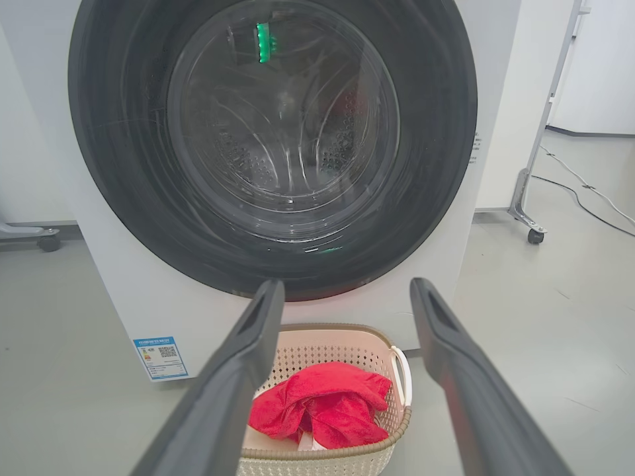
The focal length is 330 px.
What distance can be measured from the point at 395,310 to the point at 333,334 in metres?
0.118

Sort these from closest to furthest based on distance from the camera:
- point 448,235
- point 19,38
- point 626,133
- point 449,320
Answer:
point 449,320 → point 19,38 → point 448,235 → point 626,133

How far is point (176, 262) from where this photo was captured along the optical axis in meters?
0.448

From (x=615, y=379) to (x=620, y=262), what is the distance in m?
0.574

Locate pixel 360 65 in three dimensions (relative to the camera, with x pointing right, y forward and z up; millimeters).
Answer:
(53, 389, 209)

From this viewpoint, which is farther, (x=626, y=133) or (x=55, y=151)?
(x=626, y=133)

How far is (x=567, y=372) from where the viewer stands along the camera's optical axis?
0.611 m

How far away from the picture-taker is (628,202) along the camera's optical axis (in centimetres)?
139.0

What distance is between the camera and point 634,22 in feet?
7.188

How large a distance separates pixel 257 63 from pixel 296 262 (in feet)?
0.849

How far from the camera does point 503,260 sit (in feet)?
3.203

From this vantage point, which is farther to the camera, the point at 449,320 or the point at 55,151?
the point at 55,151

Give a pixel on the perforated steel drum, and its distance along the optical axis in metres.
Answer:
[288, 152], 0.463 metres

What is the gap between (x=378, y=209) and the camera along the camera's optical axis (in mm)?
451

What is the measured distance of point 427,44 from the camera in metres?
0.337

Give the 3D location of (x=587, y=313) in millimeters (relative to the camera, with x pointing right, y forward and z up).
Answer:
(674, 764, -189)

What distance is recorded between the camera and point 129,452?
0.509 metres

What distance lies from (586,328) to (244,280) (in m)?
0.785
